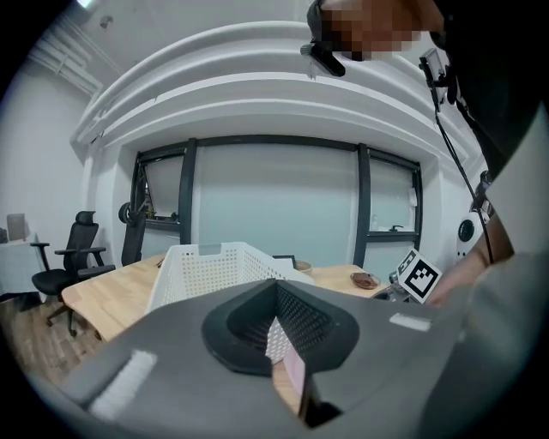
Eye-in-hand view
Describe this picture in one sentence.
A wide-angle view over a dark gripper shows a white plastic basket on a wooden table in a white room with large windows, with a person partly visible on the right.
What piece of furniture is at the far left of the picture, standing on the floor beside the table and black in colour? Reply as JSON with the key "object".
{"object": "office chair"}
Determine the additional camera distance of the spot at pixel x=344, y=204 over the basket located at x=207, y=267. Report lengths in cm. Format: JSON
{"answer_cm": 74.9}
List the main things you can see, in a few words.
Basket, wooden table, office chair, windows, gripper, black-and-white marker, person
